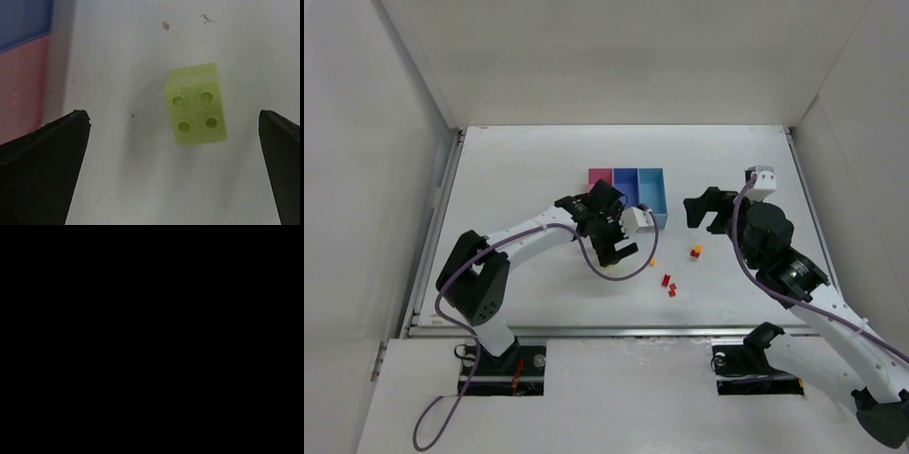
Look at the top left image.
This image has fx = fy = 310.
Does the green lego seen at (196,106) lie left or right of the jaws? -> right
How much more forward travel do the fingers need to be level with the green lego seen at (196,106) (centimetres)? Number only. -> 1.9
